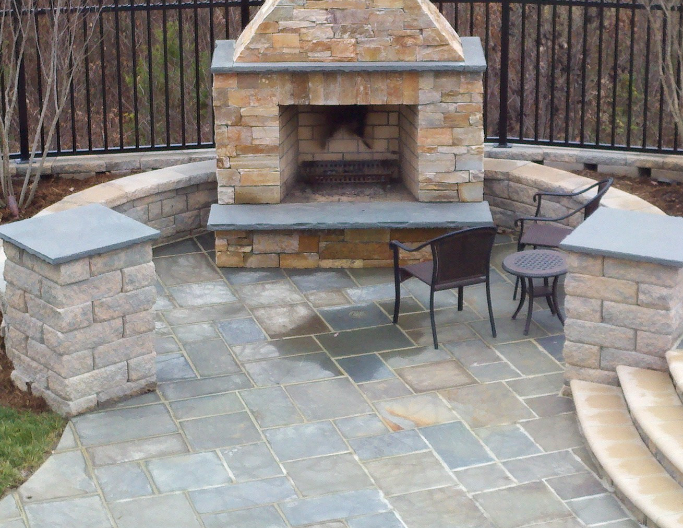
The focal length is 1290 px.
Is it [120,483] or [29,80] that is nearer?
[120,483]

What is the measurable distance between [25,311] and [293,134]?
11.8ft

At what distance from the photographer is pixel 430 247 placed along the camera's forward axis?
9751 mm

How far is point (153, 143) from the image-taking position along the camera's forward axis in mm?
11919

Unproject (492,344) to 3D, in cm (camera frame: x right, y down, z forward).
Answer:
(104, 55, 893)

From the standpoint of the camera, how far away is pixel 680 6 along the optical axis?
1095 cm

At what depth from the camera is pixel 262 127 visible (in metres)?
10.2

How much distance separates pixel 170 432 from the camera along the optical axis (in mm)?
7825

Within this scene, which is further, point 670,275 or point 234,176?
point 234,176

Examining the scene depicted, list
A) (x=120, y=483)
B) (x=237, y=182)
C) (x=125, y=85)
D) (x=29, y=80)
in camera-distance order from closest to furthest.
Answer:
(x=120, y=483)
(x=237, y=182)
(x=29, y=80)
(x=125, y=85)

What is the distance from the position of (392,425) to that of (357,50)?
3.36m

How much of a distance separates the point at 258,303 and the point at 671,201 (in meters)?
3.76

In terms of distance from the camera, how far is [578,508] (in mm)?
6973

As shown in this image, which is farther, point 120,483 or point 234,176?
point 234,176

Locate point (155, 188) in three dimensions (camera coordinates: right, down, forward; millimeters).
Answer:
(-1517, -614, 10557)

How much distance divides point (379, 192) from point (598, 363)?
10.9ft

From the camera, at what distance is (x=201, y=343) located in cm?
898

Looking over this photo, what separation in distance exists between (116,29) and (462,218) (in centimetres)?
399

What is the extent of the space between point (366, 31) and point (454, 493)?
417 cm

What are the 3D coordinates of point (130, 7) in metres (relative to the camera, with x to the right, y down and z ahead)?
(-1.84, -2.24, 11.21)

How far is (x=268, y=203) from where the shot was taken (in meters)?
10.4

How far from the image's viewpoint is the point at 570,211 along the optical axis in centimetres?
1052

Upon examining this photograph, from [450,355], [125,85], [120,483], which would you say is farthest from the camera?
[125,85]
